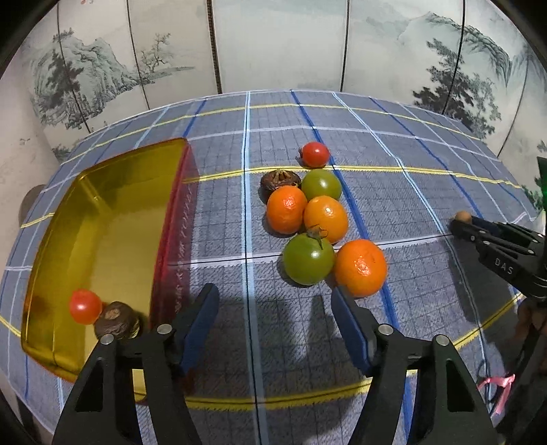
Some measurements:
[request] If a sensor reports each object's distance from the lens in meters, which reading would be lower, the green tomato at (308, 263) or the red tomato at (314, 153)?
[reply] The green tomato
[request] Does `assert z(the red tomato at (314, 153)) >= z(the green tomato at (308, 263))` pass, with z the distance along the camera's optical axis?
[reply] Yes
